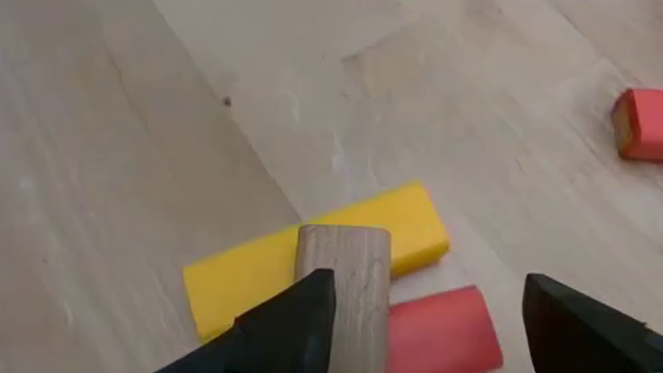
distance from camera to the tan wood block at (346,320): 11 centimetres
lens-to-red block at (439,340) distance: 11 centimetres
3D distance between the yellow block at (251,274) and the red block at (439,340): 5 centimetres
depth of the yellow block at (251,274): 12 centimetres
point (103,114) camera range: 15 centimetres
